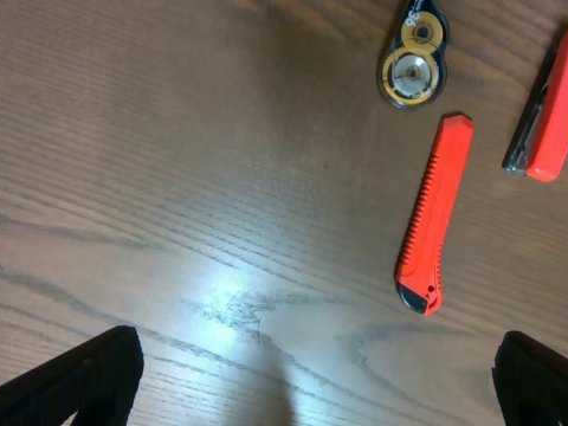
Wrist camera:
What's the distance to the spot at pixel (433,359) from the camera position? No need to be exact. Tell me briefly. 30 centimeters.
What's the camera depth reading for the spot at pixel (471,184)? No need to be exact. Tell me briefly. The spot at pixel (471,184) sits about 28 centimeters away.
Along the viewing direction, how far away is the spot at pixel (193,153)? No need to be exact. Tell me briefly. It's 28 centimeters away.
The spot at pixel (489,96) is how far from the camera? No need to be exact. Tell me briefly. The spot at pixel (489,96) sits about 27 centimeters away.
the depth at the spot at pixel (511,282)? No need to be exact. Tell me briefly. It's about 29 centimeters away.
